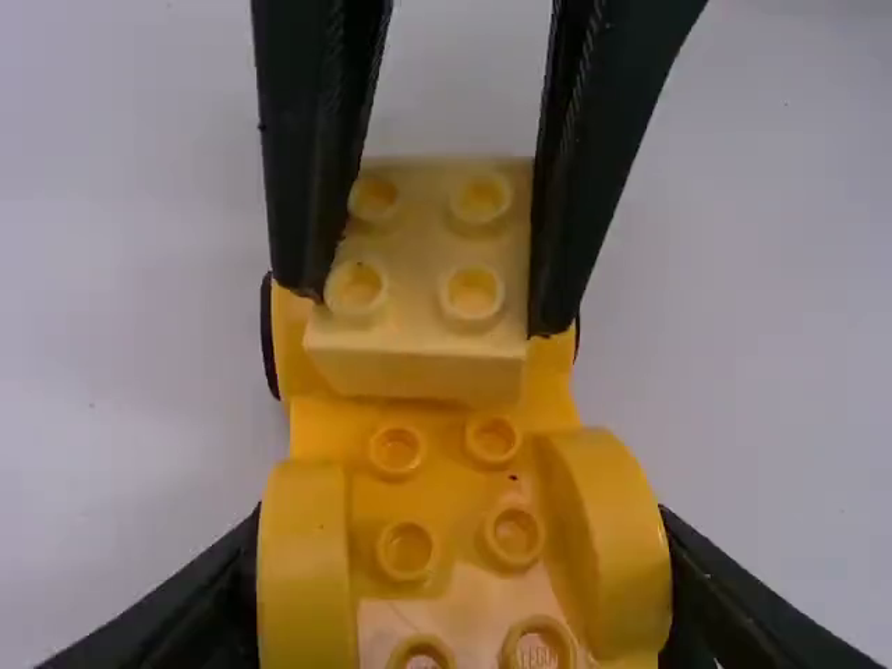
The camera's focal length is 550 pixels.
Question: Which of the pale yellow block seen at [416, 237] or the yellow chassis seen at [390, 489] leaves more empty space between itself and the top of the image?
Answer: the yellow chassis

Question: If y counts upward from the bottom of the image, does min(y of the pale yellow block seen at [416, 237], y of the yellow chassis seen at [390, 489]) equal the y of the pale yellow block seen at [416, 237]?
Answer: no

